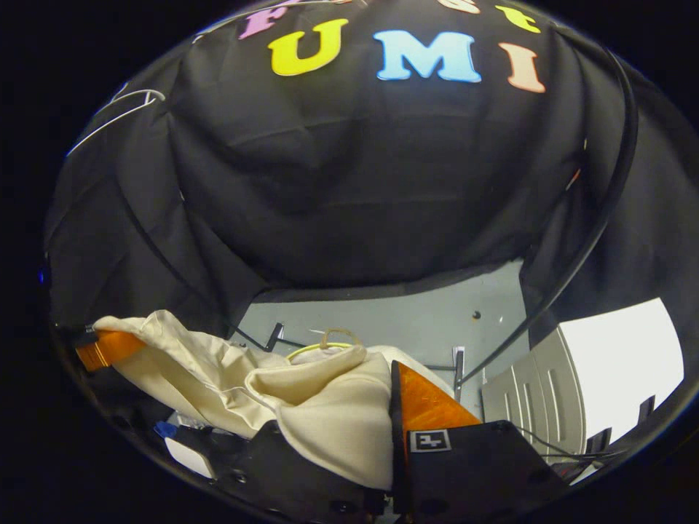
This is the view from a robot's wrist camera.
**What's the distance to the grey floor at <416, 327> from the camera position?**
Close to 105.1 centimetres.

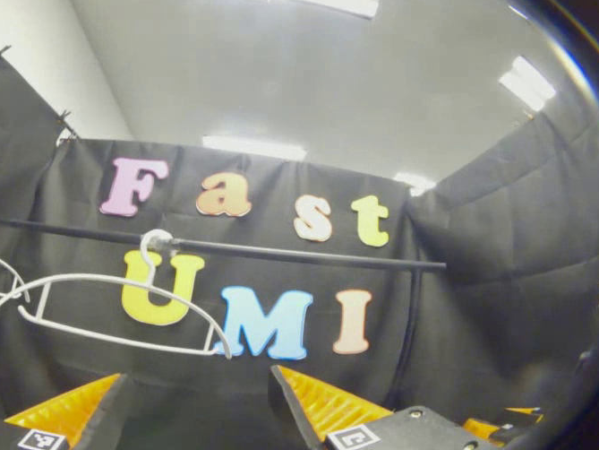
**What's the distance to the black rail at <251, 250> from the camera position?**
Close to 49.0 centimetres.

